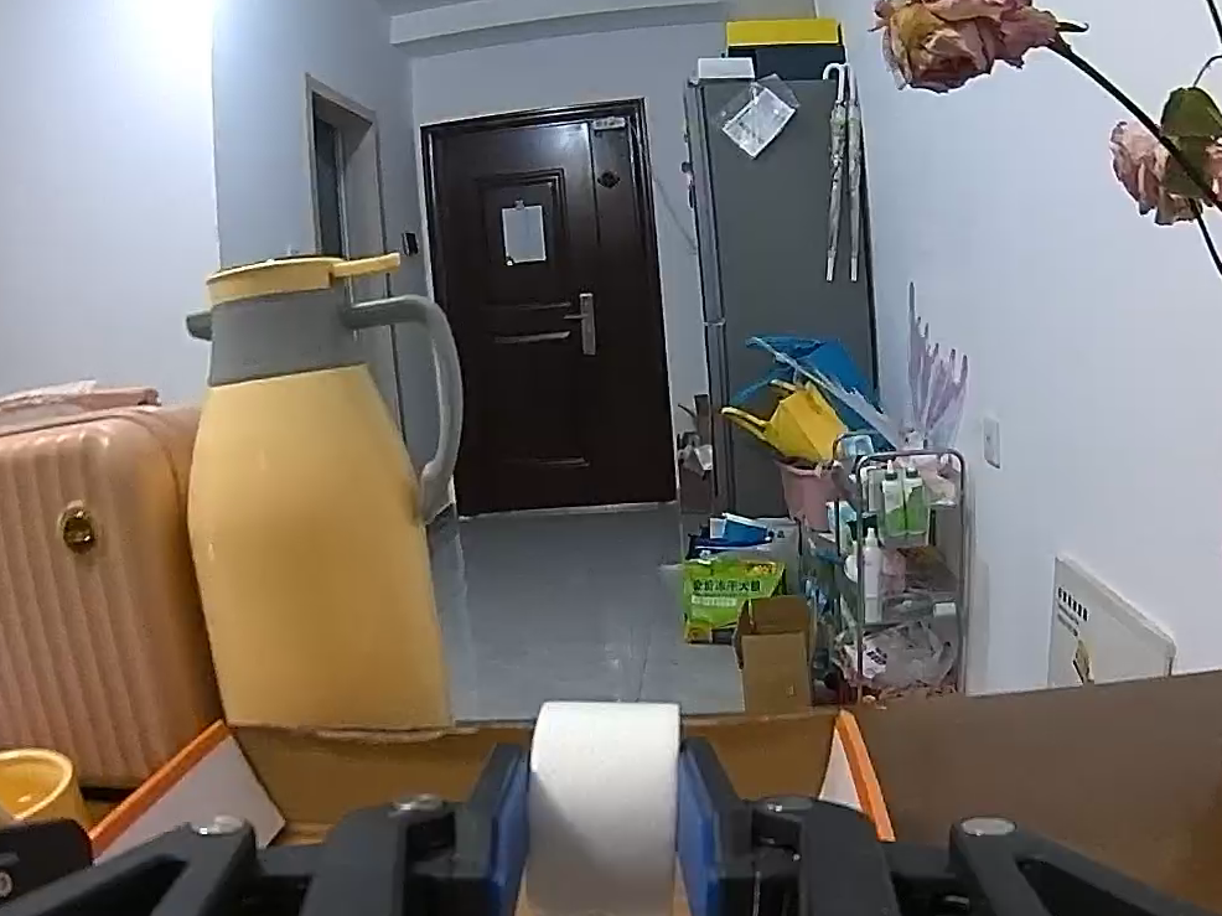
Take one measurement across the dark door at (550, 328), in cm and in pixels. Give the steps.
Real size ≈ 206.9 cm
Edges: (533, 112), (566, 509)
Size in pixels = sqrt((566 - 533)^2 + (509 - 112)^2) = 398 px
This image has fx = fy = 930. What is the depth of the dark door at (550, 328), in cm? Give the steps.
Distance from the camera = focal length * real size / size in pixels = 930 * 206.9 / 398 = 483.5 cm
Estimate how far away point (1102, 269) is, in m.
1.15
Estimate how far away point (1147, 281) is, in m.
1.01
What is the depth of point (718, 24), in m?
4.08
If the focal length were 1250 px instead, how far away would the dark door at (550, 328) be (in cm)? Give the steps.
Distance from the camera = focal length * real size / size in pixels = 1250 * 206.9 / 398 = 649.8 cm
